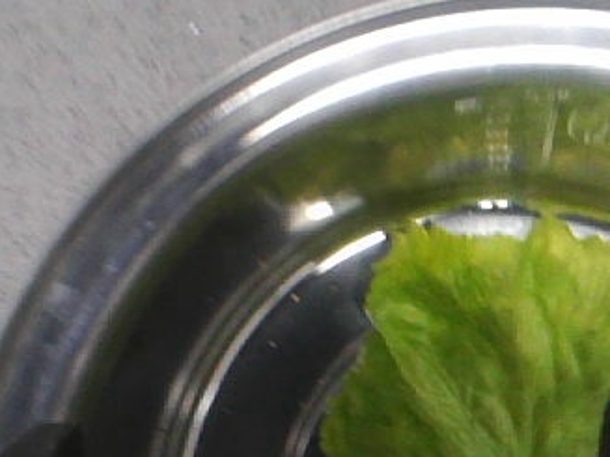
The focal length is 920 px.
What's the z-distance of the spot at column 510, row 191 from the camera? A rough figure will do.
Roughly 0.27 metres.
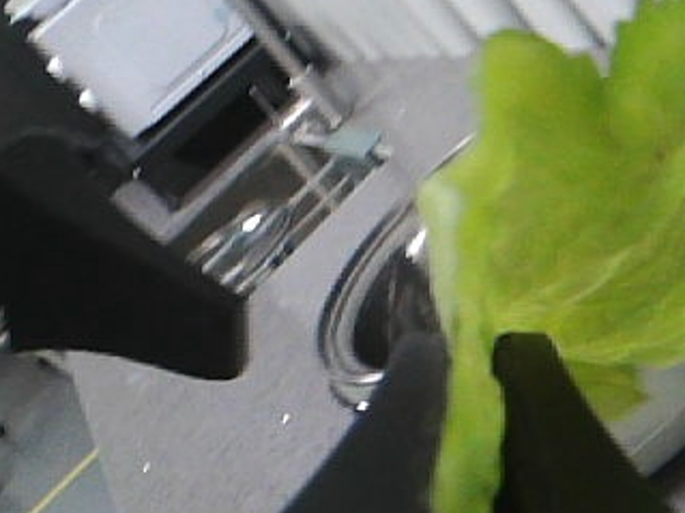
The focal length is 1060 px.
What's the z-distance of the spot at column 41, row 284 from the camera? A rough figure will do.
Roughly 0.26 metres.
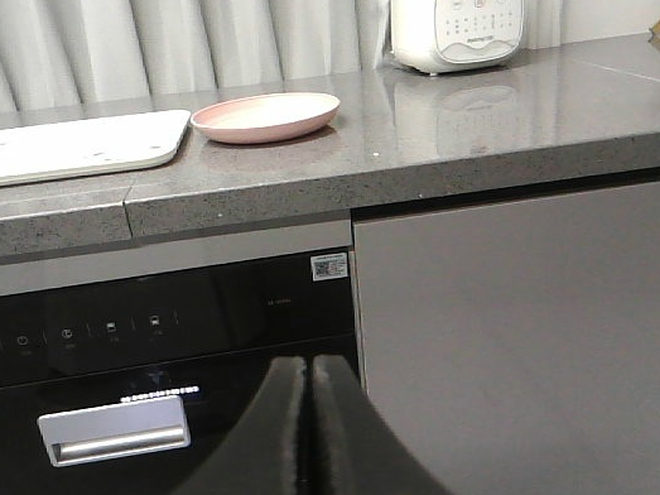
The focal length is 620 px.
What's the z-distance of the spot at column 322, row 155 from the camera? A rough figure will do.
Roughly 0.71 metres.
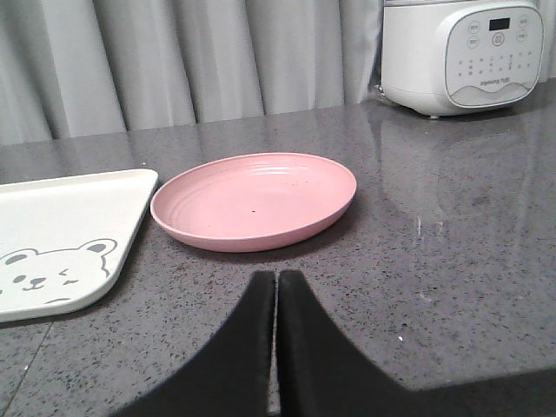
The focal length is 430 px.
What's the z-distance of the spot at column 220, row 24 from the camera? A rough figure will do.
Roughly 0.75 metres.
